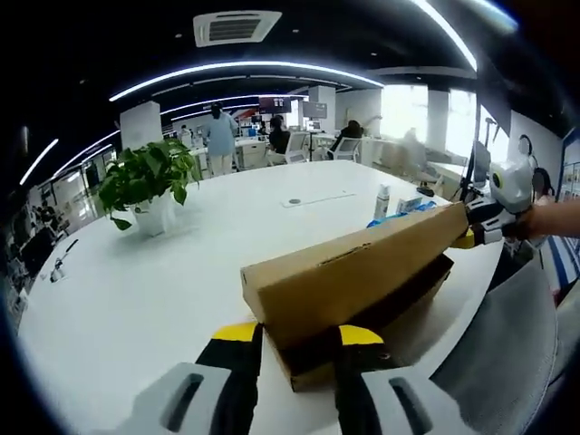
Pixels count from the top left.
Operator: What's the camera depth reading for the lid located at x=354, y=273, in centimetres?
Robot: 10.9
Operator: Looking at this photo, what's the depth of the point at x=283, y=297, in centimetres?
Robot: 9.4
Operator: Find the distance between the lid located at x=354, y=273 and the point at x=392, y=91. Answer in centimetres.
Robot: 588.8
